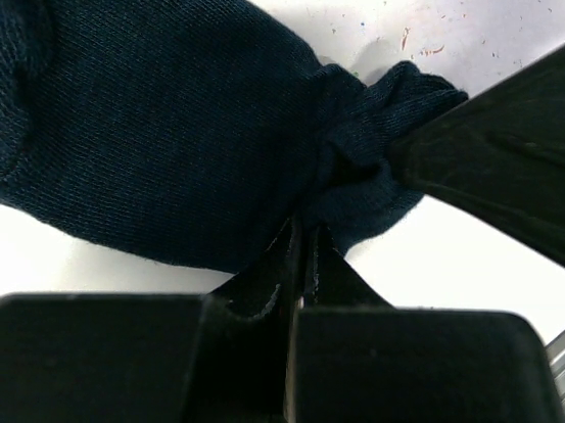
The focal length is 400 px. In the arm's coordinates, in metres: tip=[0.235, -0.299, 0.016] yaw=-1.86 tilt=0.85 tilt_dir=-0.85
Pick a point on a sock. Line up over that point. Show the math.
Sock: at (171, 122)
Going straight down, the gripper lands at: (308, 227)
Gap right in the image ≈ -0.047 m
Gap up in the image ≈ 0.039 m
Image right, in the arm's axes = (cos(yaw), sin(yaw)) = (cos(-1.86), sin(-1.86)) = (-0.285, -0.958)
Image up, in the arm's axes = (-sin(yaw), cos(yaw)) = (0.958, -0.285)
Move = gap right · image right + gap up · image up = -0.047 · (-0.285, -0.958) + 0.039 · (0.958, -0.285) = (0.051, 0.034) m
New position = tip + move = (0.235, -0.299) + (0.051, 0.034) = (0.286, -0.265) m
Length of the move = √(0.051² + 0.034²) = 0.061 m
Lined up already (within 0.02 m)? 0.061 ≥ 0.02, so no
